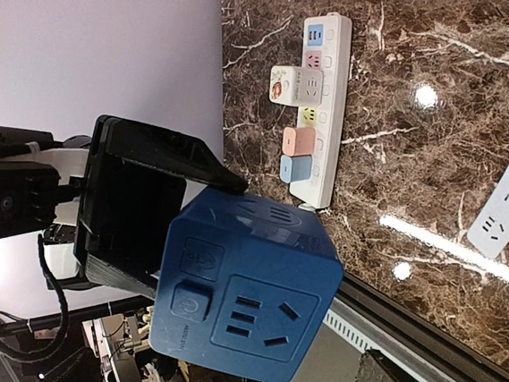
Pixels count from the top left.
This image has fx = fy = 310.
**If someone wants the gripper to touch the white power strip at column 326, row 33, which way, right or left, should they move it in the camera's view?**
right

**During a right-to-left gripper sweep in the camera's view, is the coloured power strip at column 308, row 165 reached after or before the gripper's present spot?**
before

**To keep clear of the white power strip at column 326, row 33, should the operator jog the gripper to the right or left, as seen in the camera image?**
left

